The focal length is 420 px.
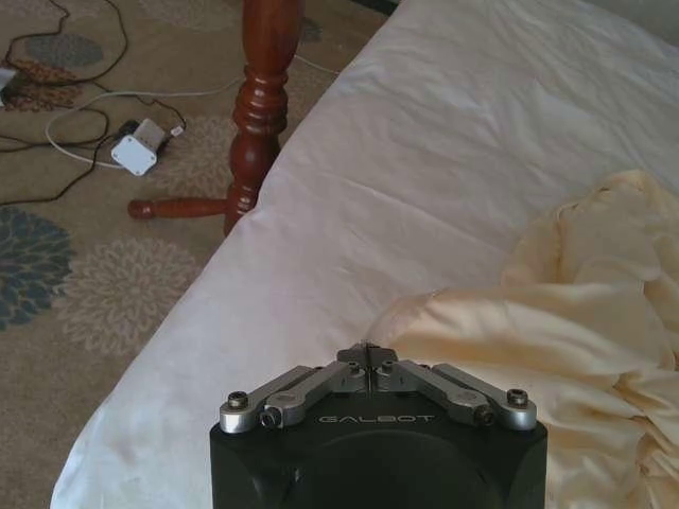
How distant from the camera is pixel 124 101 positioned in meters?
1.429

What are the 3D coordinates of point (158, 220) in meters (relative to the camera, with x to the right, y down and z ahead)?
(-0.506, -0.110, 1.150)

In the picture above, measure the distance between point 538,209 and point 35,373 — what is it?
968 millimetres

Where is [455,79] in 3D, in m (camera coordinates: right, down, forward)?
(0.194, -0.308, 0.708)

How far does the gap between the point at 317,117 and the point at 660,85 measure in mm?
1005

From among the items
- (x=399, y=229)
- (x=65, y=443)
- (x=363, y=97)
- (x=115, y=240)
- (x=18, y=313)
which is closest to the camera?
(x=399, y=229)

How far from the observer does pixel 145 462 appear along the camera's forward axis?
0.834 feet

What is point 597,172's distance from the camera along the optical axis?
643 mm

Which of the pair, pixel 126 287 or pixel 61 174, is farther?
pixel 61 174

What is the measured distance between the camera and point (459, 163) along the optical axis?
1.801 ft

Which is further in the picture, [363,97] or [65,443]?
[65,443]

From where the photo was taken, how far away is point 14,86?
132.6cm

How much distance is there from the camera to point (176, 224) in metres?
1.157

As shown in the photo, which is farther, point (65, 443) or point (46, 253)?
point (46, 253)

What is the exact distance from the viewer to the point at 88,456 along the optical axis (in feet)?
0.858

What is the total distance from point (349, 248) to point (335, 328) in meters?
0.088

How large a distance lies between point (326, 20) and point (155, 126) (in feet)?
4.905

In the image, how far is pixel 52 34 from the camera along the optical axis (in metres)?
1.562

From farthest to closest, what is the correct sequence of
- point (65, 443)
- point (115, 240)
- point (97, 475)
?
point (115, 240) > point (65, 443) > point (97, 475)

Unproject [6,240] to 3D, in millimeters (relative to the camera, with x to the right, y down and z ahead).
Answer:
(-808, -48, 998)

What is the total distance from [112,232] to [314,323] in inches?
37.75

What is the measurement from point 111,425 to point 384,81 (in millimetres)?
584

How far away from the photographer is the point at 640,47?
127.1 centimetres
